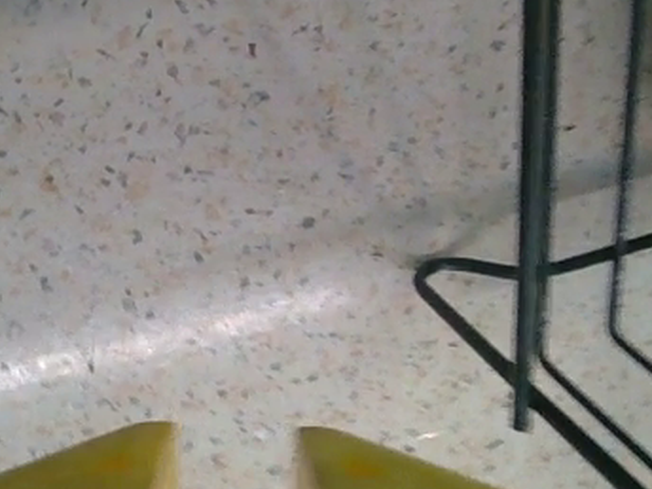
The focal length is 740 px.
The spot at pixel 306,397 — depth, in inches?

8.5 in

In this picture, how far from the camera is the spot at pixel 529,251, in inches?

5.3 in

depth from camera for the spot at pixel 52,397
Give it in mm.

179 mm

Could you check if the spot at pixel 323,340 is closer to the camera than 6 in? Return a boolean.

false

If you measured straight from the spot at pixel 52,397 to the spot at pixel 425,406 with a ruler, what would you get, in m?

0.114 m

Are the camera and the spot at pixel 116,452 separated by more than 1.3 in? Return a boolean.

true

